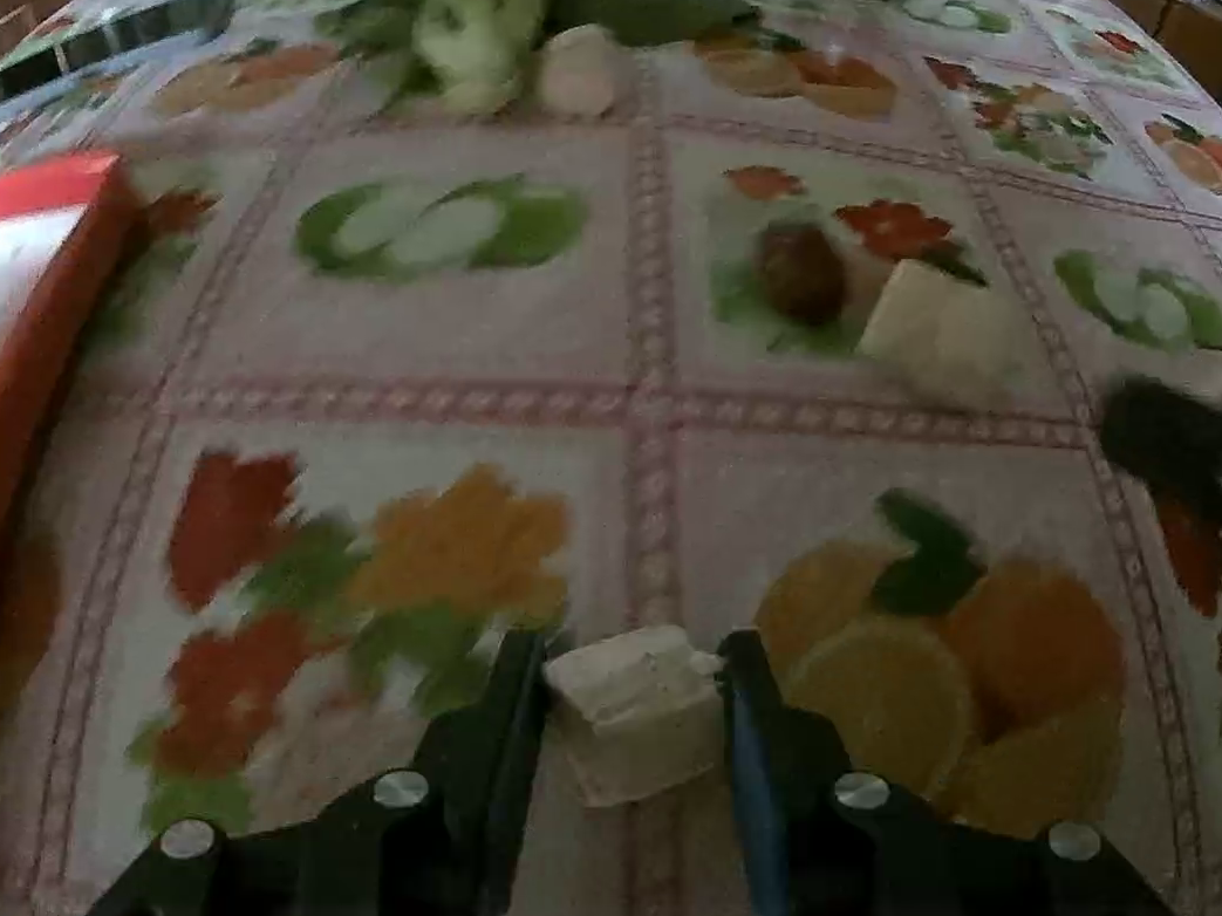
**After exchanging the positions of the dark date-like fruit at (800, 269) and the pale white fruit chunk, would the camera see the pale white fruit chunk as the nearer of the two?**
no

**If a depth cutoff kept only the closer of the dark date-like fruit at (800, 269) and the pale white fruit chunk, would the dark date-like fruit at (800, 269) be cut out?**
yes

